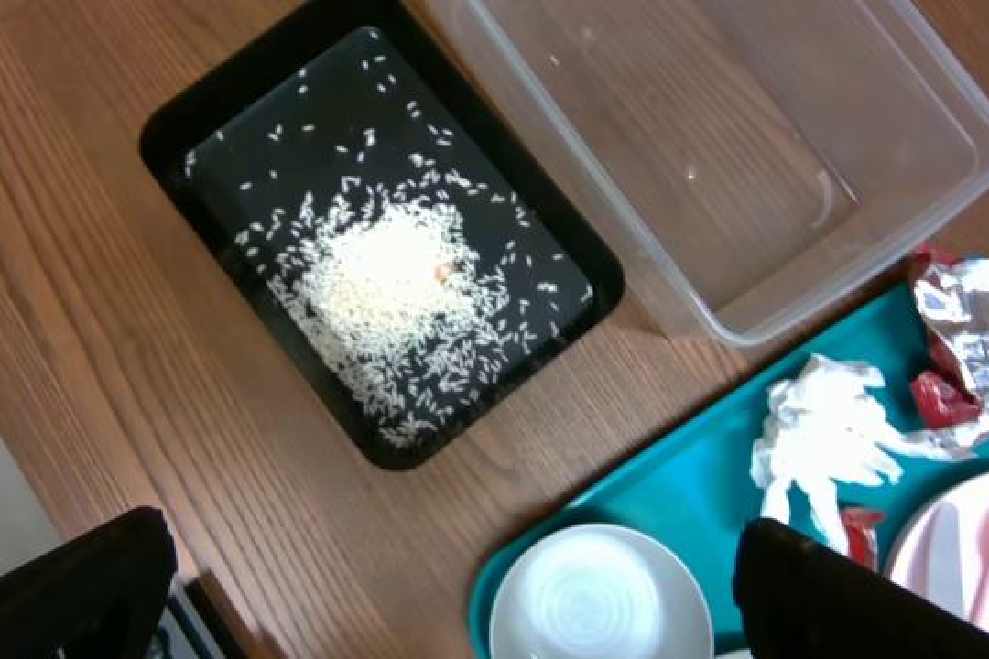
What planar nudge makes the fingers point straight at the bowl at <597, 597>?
8.8 cm right; 23.5 cm down
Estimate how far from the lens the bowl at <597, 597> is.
Approximately 36.3 cm
